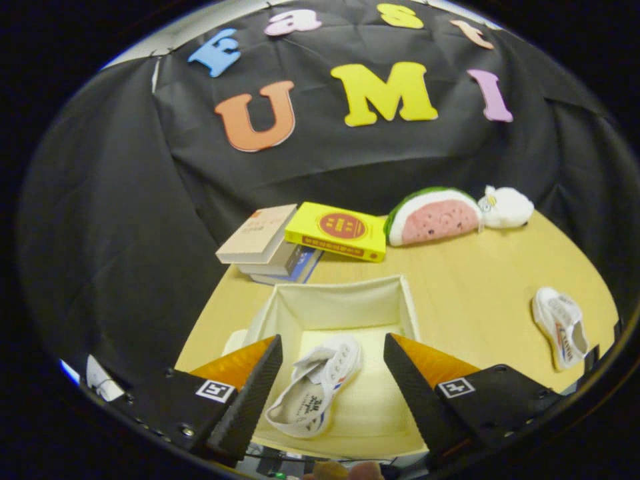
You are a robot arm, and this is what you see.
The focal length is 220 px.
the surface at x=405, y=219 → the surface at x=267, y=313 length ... 41.7 cm
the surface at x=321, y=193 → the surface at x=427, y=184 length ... 41.4 cm
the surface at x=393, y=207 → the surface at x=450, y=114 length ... 50.5 cm
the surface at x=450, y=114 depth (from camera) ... 55.1 cm
